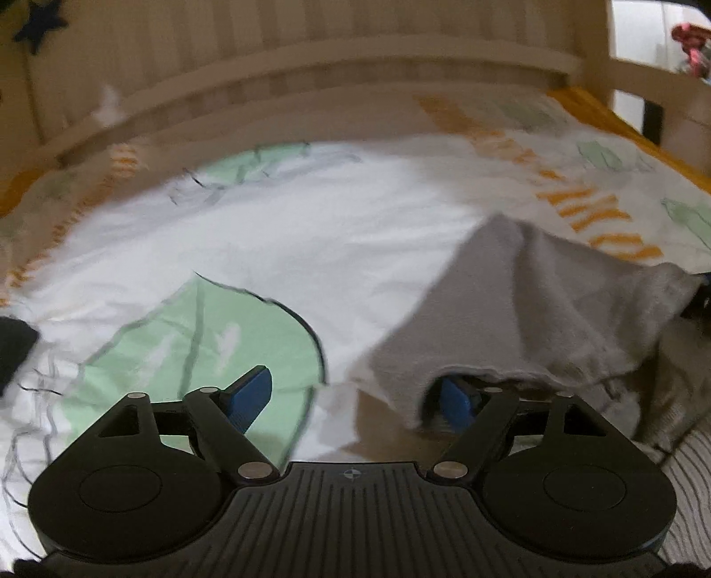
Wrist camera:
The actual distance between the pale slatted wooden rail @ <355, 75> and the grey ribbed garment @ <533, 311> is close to 79.2 cm.
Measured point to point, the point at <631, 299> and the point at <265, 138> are 61.7 cm apart.
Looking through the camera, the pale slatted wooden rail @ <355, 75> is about 70.5 cm away.
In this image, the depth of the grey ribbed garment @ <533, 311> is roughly 16.7 cm.
